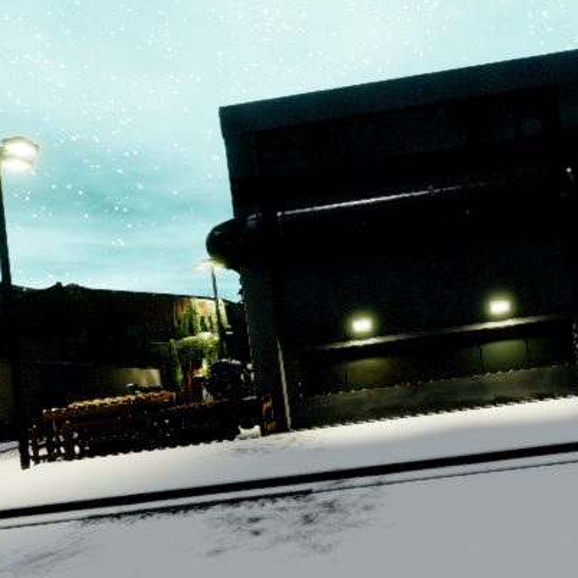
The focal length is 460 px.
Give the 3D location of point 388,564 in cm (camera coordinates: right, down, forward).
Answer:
(112, 310, 474)

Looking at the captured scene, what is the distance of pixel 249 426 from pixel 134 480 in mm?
7200

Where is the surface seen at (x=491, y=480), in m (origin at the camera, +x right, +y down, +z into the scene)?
(3.35, 3.20, 6.93)

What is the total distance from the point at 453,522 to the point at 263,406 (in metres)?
8.88

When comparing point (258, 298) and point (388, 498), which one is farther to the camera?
point (258, 298)

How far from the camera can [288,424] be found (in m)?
14.8

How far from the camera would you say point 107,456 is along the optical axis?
14.6 meters

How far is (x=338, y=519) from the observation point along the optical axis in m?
6.40

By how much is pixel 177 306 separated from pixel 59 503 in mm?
25971

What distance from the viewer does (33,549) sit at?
747 centimetres

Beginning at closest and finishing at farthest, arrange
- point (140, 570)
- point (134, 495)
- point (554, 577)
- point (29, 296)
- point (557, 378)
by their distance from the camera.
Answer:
point (554, 577)
point (140, 570)
point (134, 495)
point (557, 378)
point (29, 296)

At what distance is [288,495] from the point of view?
26.4 feet

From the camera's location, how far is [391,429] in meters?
11.7

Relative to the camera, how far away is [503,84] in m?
14.8

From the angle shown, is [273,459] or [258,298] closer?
[273,459]

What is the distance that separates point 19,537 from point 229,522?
13.0 ft

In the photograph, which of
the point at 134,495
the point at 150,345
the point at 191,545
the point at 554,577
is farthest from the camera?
the point at 150,345

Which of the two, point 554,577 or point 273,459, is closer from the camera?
point 554,577

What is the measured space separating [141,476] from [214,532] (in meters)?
4.46

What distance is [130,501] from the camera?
356 inches

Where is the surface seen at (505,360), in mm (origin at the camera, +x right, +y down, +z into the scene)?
(7063, 2354, 13960)

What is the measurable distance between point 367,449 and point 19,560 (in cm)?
628

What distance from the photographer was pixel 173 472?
34.6 ft
